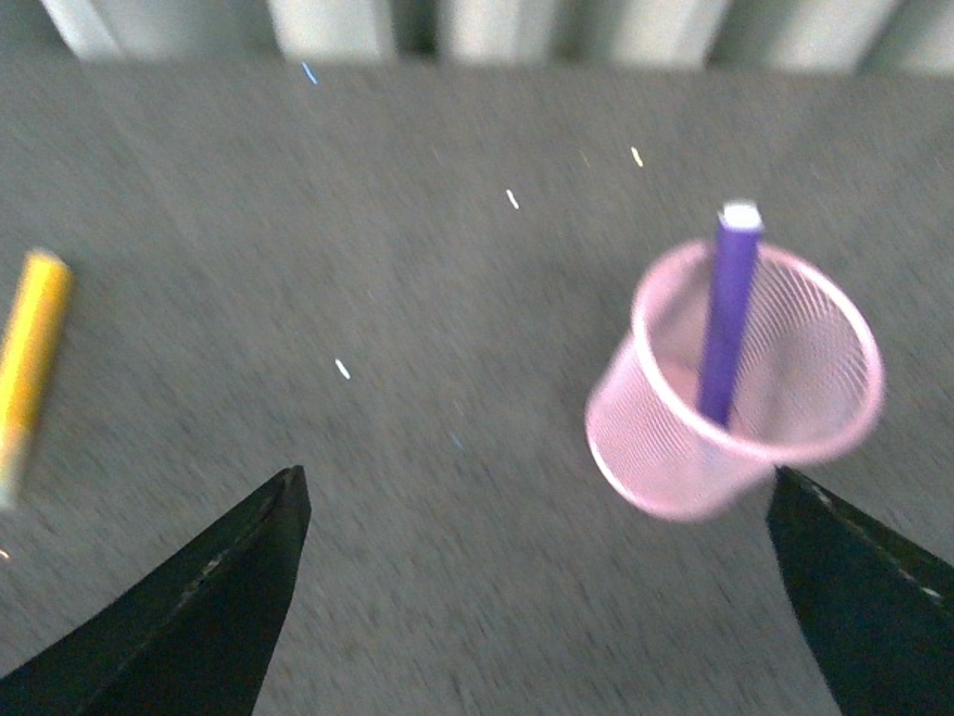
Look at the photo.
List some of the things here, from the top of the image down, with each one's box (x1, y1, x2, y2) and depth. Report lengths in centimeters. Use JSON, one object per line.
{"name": "purple marker", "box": [698, 200, 763, 427], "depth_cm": 20.1}
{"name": "pink mesh pen holder", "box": [586, 242, 884, 521], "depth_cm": 22.7}
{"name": "yellow marker", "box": [0, 251, 72, 509], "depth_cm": 29.1}

